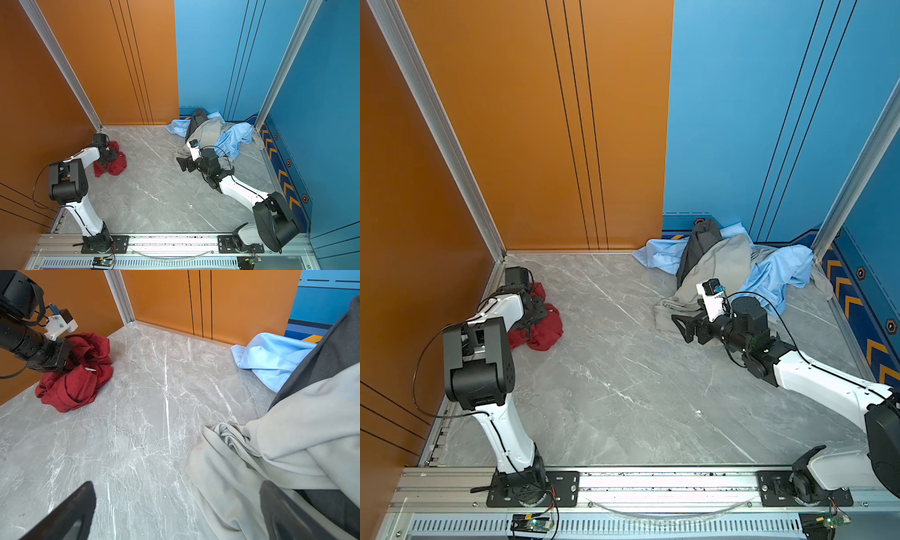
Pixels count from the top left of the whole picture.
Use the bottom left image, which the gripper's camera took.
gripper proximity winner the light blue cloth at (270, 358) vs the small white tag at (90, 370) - The light blue cloth
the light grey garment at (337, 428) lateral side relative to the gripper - Right
